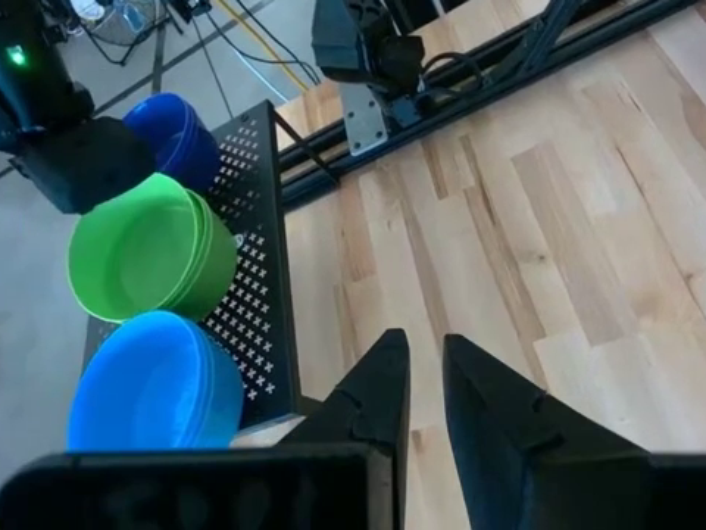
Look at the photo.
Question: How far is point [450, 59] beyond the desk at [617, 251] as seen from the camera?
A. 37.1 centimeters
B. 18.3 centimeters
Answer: B.

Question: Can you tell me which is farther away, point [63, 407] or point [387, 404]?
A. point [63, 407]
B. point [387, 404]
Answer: A.

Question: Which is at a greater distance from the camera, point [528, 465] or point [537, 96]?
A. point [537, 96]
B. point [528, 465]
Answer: A.

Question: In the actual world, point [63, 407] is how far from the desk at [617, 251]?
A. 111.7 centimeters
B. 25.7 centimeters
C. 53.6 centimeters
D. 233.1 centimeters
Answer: D.

